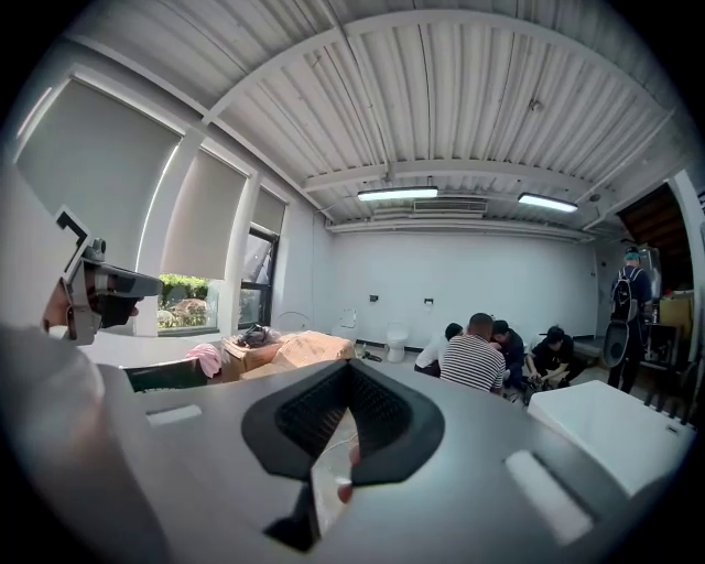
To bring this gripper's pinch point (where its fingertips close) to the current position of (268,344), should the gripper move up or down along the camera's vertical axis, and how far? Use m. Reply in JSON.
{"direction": "down", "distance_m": 0.602}

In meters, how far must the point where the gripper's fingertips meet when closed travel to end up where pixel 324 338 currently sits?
1.433

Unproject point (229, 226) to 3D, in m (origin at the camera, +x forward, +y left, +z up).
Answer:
(1.752, 1.502, 0.623)

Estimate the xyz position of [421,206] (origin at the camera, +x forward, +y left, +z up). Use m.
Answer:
(2.632, -1.232, 1.216)

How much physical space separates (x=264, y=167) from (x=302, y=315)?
2.494 m

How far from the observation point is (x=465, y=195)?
2076 mm

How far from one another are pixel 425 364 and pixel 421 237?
8.291ft

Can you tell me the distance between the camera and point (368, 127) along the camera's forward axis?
1.455 metres

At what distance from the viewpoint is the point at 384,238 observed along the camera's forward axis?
11.815 ft

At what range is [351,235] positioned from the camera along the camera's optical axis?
3.896m

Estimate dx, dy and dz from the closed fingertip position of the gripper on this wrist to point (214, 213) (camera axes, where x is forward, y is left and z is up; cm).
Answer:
(142.7, 157.2, 78.7)

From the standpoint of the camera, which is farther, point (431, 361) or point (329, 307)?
point (329, 307)

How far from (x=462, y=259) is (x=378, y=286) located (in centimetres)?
182.9

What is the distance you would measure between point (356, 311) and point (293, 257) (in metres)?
1.795

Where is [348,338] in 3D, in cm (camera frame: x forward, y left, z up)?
(310.1, 3.5, -121.0)

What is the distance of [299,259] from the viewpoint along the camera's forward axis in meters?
2.839

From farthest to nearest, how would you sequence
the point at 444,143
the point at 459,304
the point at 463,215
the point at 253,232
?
the point at 459,304 → the point at 463,215 → the point at 253,232 → the point at 444,143

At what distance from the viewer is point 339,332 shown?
10.117 ft

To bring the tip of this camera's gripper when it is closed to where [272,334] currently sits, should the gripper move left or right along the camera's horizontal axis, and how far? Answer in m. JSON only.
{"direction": "left", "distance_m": 0.777}

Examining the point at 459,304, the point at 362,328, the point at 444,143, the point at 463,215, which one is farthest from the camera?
the point at 362,328

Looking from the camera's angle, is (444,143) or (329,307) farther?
(329,307)

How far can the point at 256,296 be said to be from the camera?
2.490m

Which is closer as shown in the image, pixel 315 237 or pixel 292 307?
pixel 292 307

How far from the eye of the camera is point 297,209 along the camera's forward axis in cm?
270.9

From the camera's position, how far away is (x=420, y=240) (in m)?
3.319

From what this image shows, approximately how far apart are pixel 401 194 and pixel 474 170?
1027mm

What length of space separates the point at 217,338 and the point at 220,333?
213 mm
